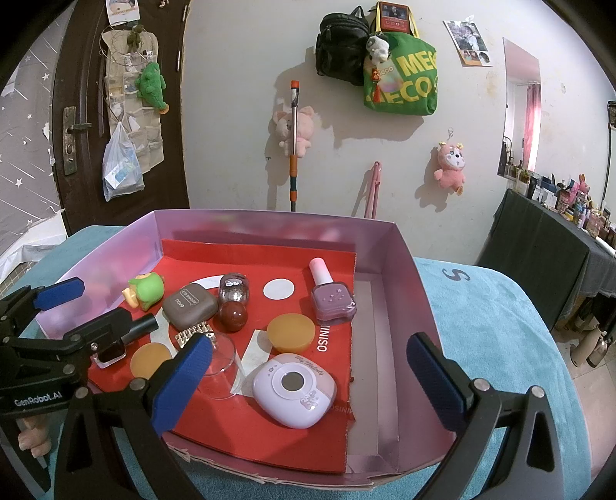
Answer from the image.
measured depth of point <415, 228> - 45.3 inches
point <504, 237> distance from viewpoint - 36.4 inches
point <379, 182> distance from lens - 39.7 inches
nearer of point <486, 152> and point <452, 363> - point <452, 363>
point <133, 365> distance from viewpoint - 5.1 inches
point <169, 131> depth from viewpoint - 36.8 inches
